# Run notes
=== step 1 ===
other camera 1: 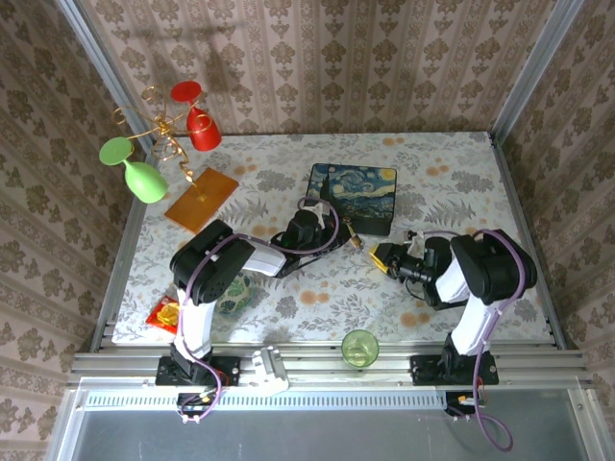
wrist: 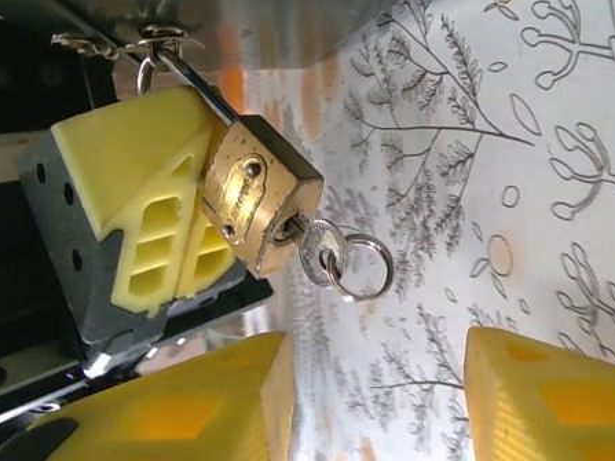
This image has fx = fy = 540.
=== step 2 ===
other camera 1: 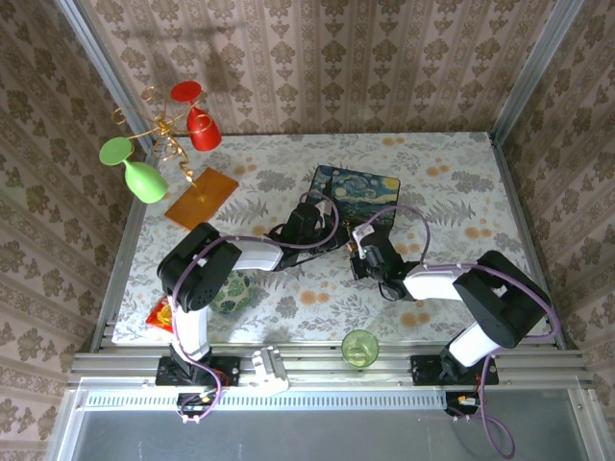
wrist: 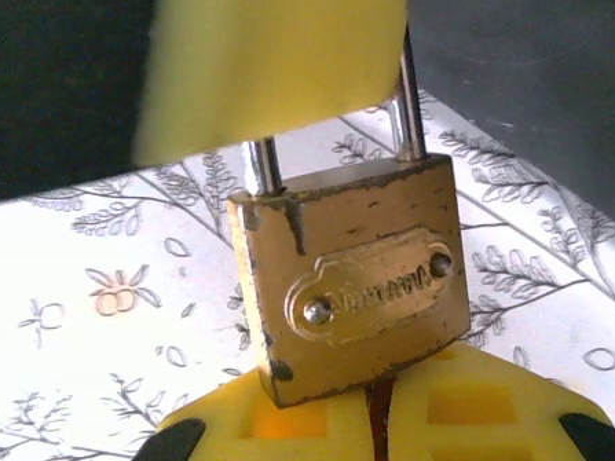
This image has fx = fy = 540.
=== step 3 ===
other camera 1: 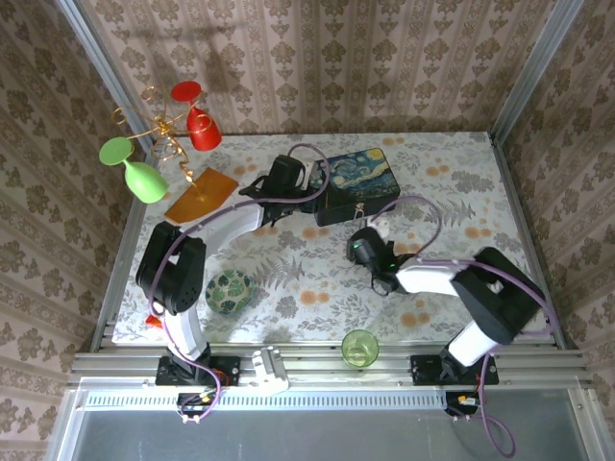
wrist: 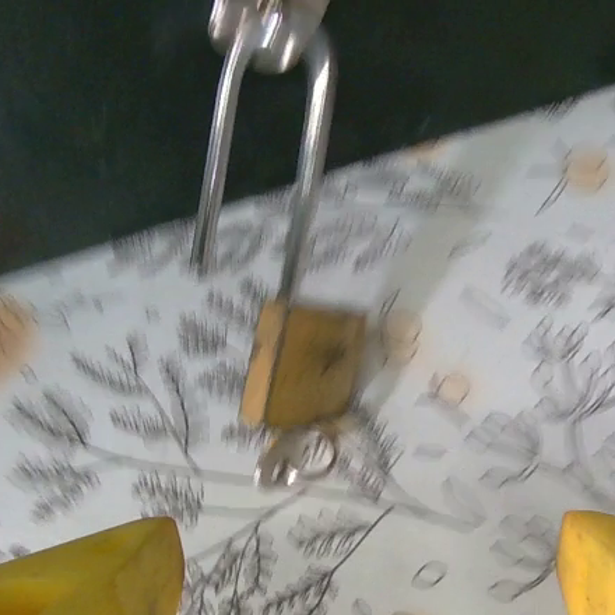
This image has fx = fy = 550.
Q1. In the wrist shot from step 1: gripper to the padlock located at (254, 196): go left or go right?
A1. left

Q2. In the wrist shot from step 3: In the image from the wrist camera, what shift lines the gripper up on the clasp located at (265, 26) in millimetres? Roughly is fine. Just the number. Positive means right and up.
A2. (-20, +82)

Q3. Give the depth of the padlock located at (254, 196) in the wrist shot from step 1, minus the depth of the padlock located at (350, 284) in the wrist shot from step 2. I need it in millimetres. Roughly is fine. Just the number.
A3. 55

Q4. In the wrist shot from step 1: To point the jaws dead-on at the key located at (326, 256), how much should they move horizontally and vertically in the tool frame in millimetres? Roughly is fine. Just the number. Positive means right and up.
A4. (-11, +1)

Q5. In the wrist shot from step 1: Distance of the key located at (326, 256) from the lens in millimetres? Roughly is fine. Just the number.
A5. 117

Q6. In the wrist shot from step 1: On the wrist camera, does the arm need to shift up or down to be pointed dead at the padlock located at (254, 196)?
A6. up

